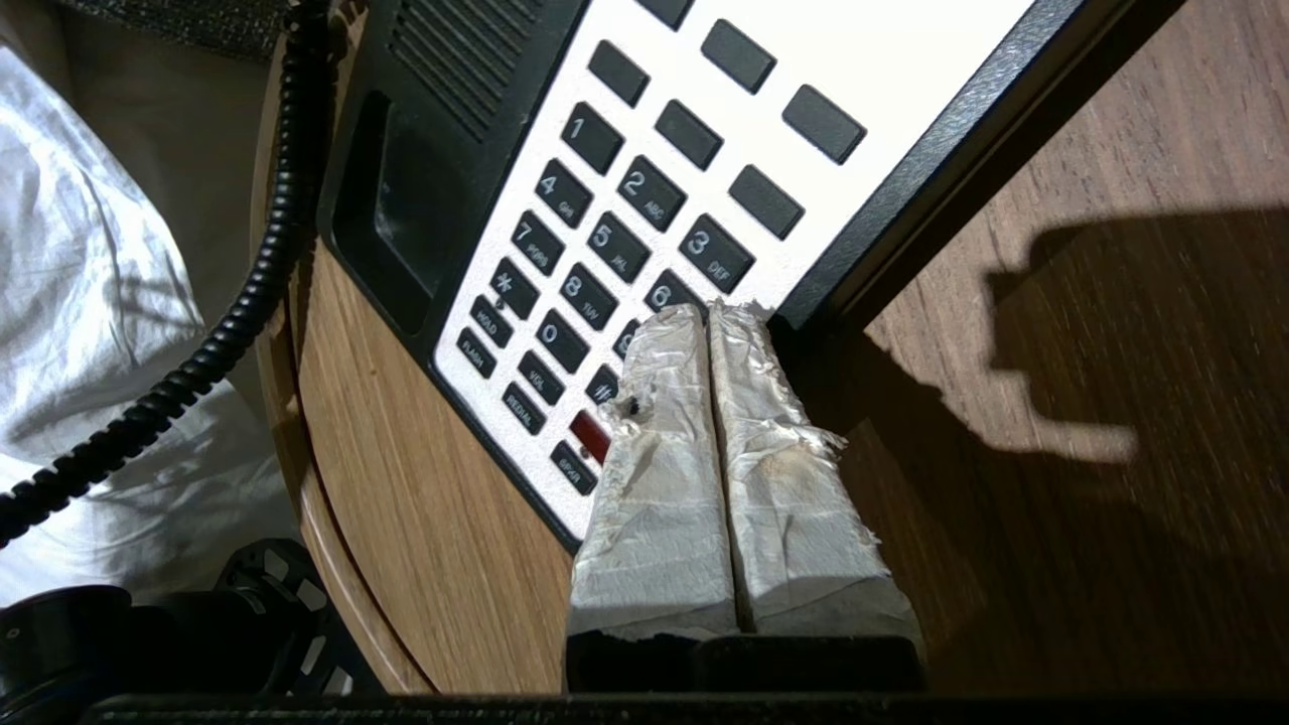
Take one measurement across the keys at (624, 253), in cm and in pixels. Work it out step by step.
Real span: about 1.5 cm
Opposite edges: (596, 225), (640, 269)
Apparent span = sqrt((640 - 596)^2 + (269 - 225)^2) = 62 px
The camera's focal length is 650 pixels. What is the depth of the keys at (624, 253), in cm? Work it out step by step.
Depth = focal length * real span / apparent span = 650 * 1.5 / 62 = 15.7 cm
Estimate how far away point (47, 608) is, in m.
0.378
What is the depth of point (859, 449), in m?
0.173
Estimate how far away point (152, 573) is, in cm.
52.4
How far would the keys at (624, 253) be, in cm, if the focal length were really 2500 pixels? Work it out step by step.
Depth = focal length * real span / apparent span = 2500 * 1.5 / 62 = 60.5 cm
